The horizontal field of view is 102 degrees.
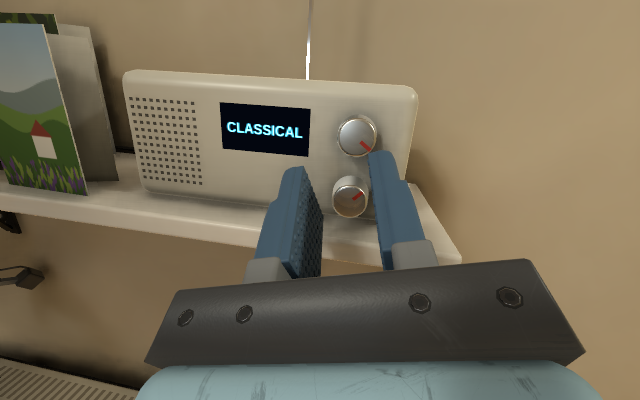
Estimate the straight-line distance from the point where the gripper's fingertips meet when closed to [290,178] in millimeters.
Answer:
30

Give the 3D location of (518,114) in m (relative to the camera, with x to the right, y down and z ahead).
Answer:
(0.190, -0.082, 0.249)

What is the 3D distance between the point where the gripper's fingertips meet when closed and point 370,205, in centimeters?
5.2

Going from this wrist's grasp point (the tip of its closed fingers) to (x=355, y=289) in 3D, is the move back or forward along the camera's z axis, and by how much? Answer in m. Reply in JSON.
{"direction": "back", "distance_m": 0.067}

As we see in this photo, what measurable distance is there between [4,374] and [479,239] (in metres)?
0.819

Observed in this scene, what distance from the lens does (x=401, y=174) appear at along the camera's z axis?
0.552ft

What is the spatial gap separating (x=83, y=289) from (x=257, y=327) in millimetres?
549

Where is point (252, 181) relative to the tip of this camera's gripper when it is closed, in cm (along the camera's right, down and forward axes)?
(-5.9, -0.7, 5.3)

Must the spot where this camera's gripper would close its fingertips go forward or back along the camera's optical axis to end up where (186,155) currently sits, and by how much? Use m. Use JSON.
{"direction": "forward", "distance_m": 0.054}

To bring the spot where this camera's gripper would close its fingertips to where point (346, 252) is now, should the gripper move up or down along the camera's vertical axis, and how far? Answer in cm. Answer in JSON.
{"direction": "down", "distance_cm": 3.8}

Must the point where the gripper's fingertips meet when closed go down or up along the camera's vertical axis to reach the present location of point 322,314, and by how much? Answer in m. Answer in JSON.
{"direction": "down", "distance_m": 0.033}

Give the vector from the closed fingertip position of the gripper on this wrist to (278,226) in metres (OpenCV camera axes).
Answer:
(-0.027, 0.015, -0.036)

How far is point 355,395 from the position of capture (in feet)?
0.159

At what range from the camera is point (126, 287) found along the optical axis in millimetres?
419

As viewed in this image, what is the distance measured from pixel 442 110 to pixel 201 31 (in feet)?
0.853

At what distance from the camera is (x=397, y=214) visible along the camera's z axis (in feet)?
0.278

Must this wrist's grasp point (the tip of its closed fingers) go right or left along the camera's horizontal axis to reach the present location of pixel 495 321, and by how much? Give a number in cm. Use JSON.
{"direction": "right", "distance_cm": 2.3}

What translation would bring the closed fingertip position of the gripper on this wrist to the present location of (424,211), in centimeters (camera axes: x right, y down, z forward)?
(7.3, 1.5, 7.9)

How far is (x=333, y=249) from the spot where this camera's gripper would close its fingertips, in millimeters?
47

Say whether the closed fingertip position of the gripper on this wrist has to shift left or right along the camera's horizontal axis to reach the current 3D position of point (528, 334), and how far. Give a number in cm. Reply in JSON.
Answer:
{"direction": "right", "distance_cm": 2.7}
